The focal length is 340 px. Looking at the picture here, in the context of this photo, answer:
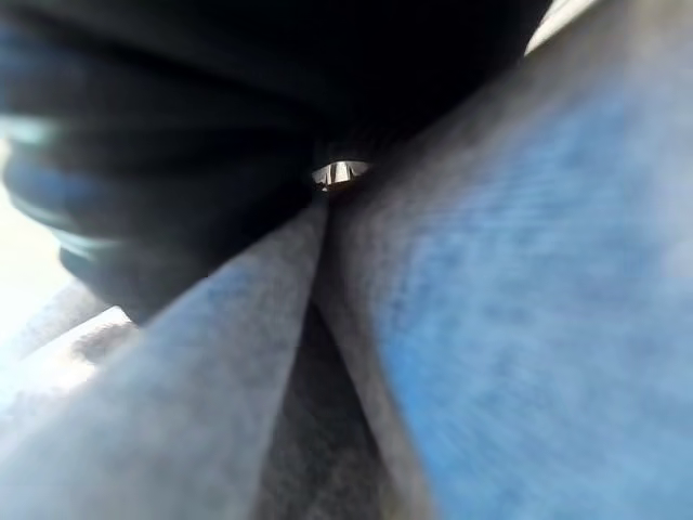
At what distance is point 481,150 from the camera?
62 mm

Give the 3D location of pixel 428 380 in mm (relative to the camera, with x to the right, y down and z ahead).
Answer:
(19, 20, 66)

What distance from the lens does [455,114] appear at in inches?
2.75

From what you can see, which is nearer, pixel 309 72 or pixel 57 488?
pixel 57 488

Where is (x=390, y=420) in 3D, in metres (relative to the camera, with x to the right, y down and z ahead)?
(0.013, 0.031, 0.074)

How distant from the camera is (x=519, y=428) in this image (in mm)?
52

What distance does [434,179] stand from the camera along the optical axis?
0.231ft

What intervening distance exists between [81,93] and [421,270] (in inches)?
2.83

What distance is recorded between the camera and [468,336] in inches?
2.38

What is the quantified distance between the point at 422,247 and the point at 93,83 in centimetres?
6.8

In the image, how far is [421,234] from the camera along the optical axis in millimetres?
70

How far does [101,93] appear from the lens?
63 millimetres

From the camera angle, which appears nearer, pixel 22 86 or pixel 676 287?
pixel 676 287

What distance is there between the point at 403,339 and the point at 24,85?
8.6cm

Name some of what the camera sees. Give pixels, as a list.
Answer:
- cloth [508, 326]

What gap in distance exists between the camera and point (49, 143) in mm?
70

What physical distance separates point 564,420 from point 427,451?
0.086 ft
